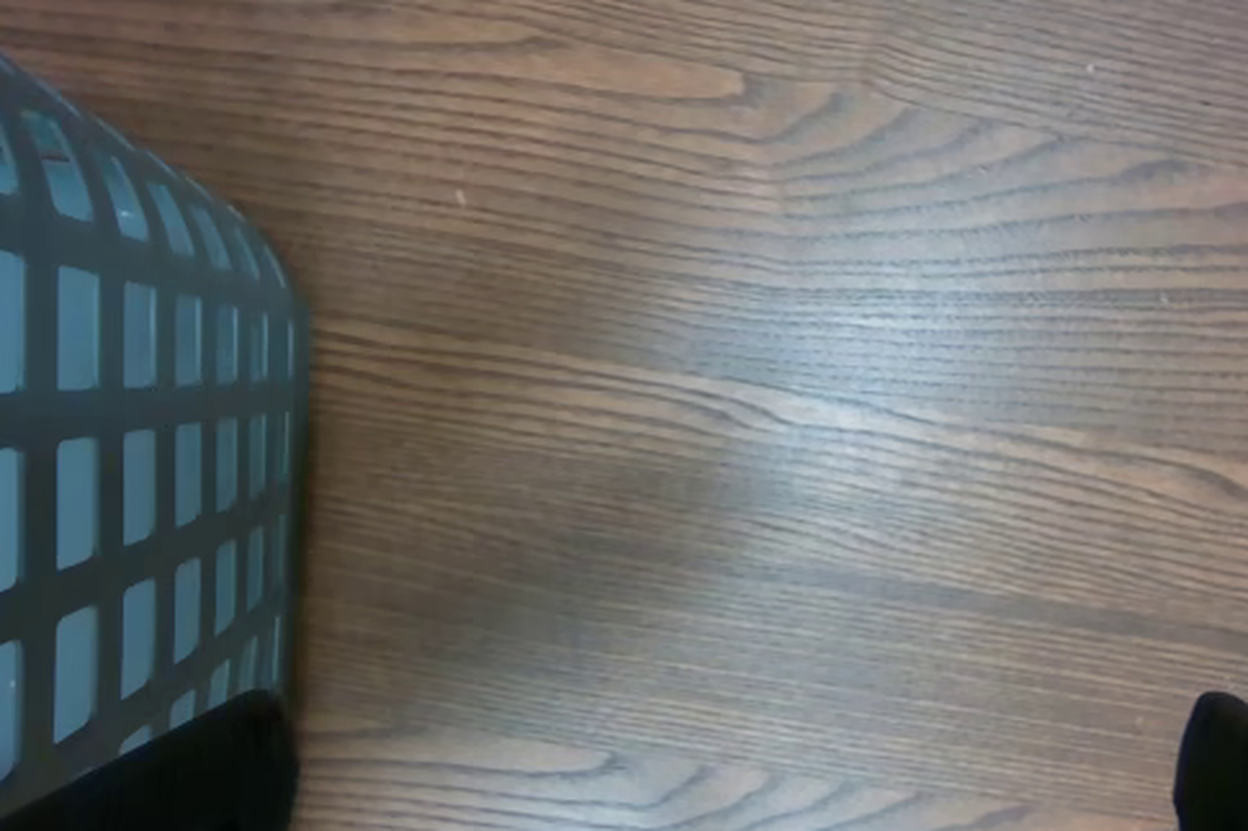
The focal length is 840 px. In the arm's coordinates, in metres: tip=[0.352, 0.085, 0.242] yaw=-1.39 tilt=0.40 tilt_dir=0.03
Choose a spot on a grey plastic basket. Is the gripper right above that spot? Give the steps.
Grey plastic basket: pixel (106, 330)
Spot straight below the gripper: (682, 492)
Offset right in the image: about -0.127 m
Offset up in the image: about 0.053 m
Image right, in the arm's axes = (cos(yaw), sin(yaw)) = (cos(-1.39), sin(-1.39)) = (0.180, -0.984)
Image up, in the arm's axes = (-sin(yaw), cos(yaw)) = (0.984, 0.180)
Move = offset right * image right + offset up * image up = -0.127 * (0.180, -0.984) + 0.053 * (0.984, 0.180) = (0.029, 0.135) m
Target = tip + move = (0.352, 0.085) + (0.029, 0.135) = (0.381, 0.220) m
Length of the move = sqrt(0.029^2 + 0.135^2) = 0.138 m
Lined up (within 0.02 m)? 0.138 >= 0.02, so no
